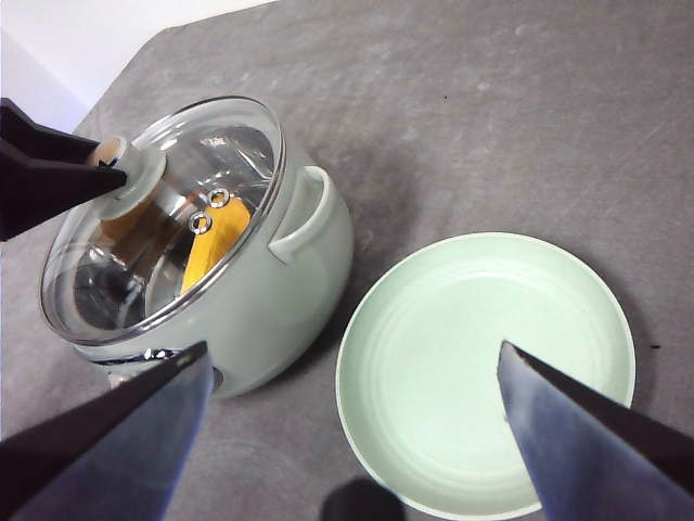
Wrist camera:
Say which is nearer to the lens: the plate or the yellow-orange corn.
The plate.
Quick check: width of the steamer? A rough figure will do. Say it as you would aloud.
Twenty-one centimetres.
